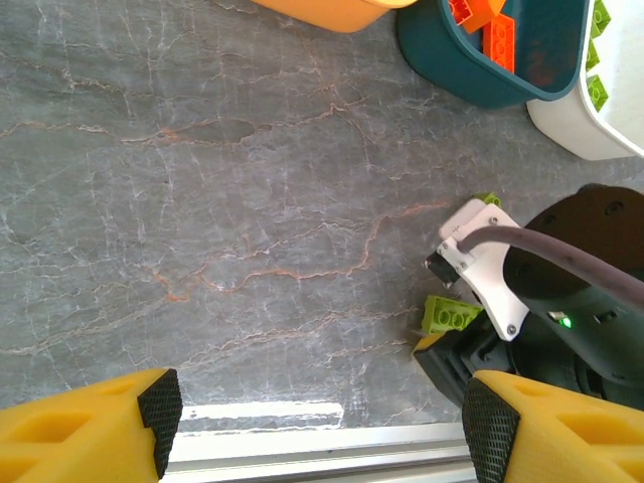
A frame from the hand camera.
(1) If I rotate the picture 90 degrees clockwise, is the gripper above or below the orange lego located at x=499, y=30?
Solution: Above.
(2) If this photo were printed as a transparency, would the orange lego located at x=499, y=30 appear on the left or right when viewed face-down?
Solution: Left.
